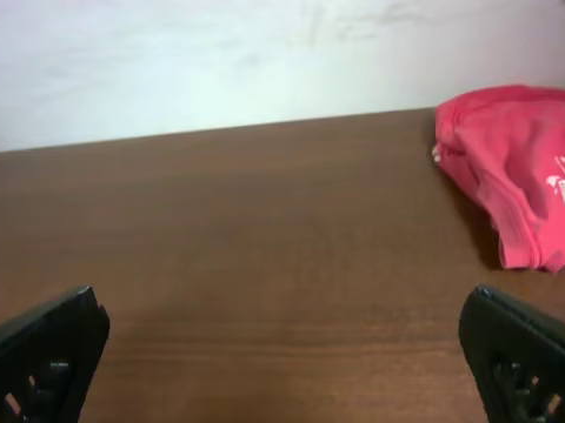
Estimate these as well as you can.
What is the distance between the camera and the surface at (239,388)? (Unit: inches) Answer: approx. 10.1 in
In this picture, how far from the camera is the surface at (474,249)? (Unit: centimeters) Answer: approx. 33.3 cm
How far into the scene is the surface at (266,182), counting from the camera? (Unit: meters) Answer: approx. 0.468 m
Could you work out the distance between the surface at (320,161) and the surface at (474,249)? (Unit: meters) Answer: approx. 0.223 m
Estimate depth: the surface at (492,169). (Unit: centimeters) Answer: approx. 34.9 cm
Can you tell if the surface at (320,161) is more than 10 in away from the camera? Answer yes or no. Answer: yes
